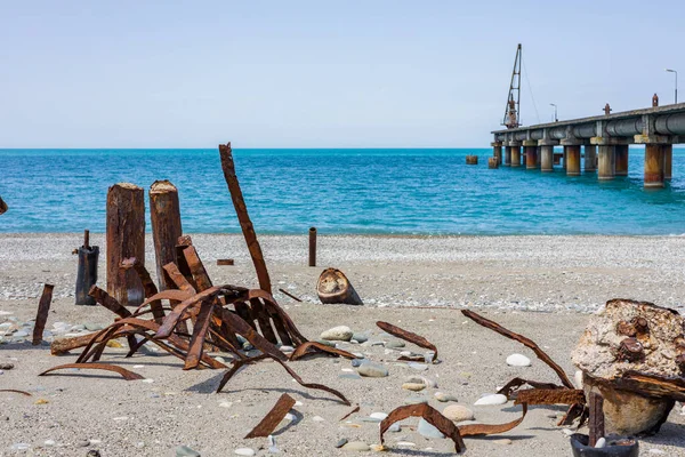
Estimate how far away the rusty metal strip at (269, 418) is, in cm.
343.2
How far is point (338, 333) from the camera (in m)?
5.625
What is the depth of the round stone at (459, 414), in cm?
378.3
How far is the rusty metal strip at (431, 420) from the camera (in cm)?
322.5
